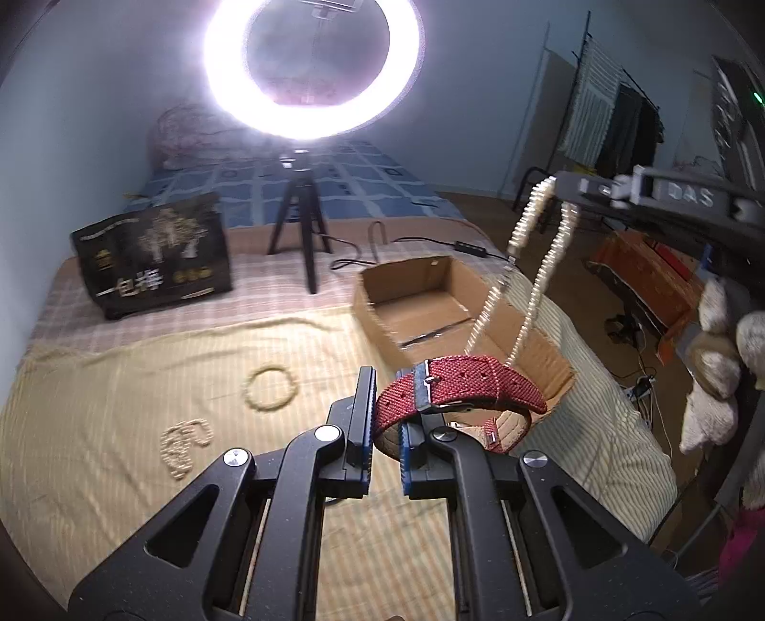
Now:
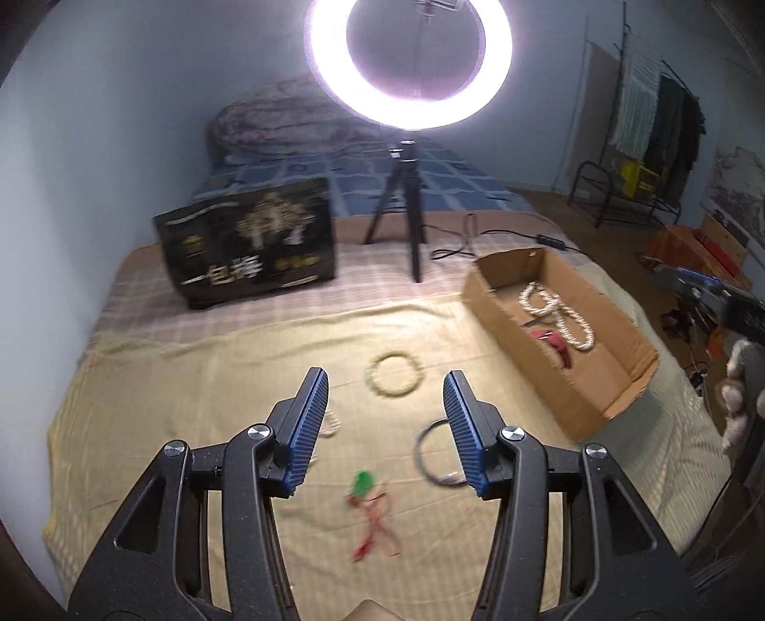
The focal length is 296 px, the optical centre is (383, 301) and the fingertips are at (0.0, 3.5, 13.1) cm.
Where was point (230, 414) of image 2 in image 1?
[127, 419]
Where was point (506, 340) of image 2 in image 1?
[388, 356]
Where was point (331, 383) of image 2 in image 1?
[210, 395]
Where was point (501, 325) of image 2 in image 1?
[380, 340]
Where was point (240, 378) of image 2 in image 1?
[137, 386]
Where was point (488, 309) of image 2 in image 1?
[369, 323]
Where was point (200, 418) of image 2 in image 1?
[104, 422]
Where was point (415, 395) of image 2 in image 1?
[286, 410]
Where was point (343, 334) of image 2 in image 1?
[227, 346]
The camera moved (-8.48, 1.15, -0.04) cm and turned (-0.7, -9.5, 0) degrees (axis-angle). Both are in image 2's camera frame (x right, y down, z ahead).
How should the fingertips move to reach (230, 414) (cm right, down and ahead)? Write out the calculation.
Same point in image 1: (127, 419)
Lens distortion: too large to triangulate
Depth ≈ 25.4 cm
Right of the camera ≈ -15.5 cm
Down from the camera ≈ 11.5 cm
From the fingertips = (right, down, depth) − fingertips = (-15.5, 11.5, 25.4) − (0.0, 3.5, 13.1) = (-15.5, 8.0, 12.3) cm
If I closed now, would that point be between the fingertips? no
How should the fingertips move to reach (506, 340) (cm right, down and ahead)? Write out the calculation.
Same point in image 1: (388, 356)
Lens distortion: too large to triangulate
Depth ≈ 32.1 cm
Right of the camera ≈ 14.4 cm
Down from the camera ≈ 4.6 cm
From the fingertips = (right, down, depth) − fingertips = (14.4, 4.6, 32.1) − (0.0, 3.5, 13.1) = (14.4, 1.1, 19.0) cm
If I closed now, would that point be between the fingertips? no
